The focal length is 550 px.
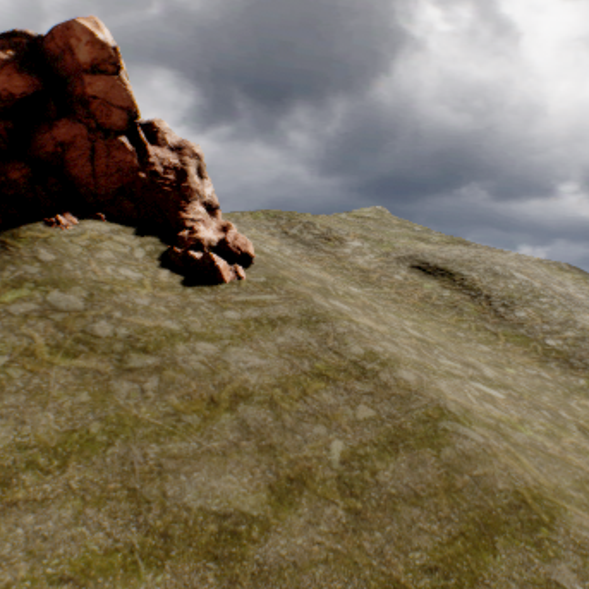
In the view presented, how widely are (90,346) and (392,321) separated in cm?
1250

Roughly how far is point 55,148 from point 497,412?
19.1 metres

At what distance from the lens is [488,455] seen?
14.5 m

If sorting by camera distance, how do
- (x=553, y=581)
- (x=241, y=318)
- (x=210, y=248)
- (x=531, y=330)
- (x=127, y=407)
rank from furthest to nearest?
(x=531, y=330), (x=210, y=248), (x=241, y=318), (x=127, y=407), (x=553, y=581)

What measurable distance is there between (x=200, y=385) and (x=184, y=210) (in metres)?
10.8

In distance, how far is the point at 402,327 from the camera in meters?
24.1

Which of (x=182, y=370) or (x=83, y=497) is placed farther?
(x=182, y=370)

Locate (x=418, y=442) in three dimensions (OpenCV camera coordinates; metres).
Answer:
(3.33, 3.82, 14.74)

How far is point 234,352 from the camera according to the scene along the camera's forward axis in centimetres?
1724

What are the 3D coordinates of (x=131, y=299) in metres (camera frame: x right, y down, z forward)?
(-5.04, 0.05, 18.45)

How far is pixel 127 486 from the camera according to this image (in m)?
12.4

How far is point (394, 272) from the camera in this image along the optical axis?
41.5 metres

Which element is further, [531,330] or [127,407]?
[531,330]

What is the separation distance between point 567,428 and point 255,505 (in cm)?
1369

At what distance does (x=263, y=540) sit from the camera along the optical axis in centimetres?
1180

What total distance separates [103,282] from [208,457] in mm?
8121

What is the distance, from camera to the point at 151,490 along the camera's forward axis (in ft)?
40.9

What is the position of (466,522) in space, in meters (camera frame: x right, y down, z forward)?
(3.90, 5.03, 12.59)

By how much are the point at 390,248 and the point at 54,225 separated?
32.7 metres

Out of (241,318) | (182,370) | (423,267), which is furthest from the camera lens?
(423,267)

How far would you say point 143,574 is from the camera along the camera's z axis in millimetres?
10879

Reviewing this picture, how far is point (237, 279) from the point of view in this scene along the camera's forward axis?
21.9 metres

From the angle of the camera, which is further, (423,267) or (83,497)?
(423,267)
